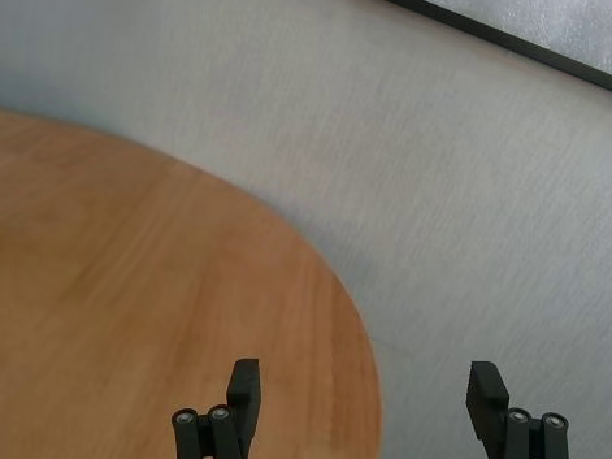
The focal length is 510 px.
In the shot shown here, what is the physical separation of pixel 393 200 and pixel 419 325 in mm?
156

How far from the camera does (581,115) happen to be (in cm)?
46.1

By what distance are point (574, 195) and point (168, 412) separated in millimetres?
417

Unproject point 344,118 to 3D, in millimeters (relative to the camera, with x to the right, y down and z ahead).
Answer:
(41, -114, 532)

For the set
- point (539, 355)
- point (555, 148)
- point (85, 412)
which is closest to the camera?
point (85, 412)

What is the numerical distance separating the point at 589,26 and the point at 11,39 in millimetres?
617

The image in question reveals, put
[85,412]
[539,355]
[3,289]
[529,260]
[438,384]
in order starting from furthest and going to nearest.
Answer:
[438,384] > [539,355] > [529,260] > [3,289] > [85,412]

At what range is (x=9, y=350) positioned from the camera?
12.12 inches

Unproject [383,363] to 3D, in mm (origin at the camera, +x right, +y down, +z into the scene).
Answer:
(97, 166, 628)

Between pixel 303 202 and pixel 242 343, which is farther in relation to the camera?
pixel 303 202

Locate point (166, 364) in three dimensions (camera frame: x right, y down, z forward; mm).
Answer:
(-90, 88, 334)

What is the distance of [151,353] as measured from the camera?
33.9 centimetres

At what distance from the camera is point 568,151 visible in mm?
476

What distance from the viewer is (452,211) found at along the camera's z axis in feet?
1.751

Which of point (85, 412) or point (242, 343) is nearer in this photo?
point (85, 412)

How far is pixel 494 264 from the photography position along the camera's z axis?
1.774 feet

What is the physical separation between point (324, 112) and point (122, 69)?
0.779 ft

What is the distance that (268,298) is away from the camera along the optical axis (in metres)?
0.428

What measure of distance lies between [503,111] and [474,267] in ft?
0.551

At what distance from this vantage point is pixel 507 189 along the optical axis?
50.8 centimetres

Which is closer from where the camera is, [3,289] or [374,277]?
[3,289]

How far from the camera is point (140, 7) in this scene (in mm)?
554

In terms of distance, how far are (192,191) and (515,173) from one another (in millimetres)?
331
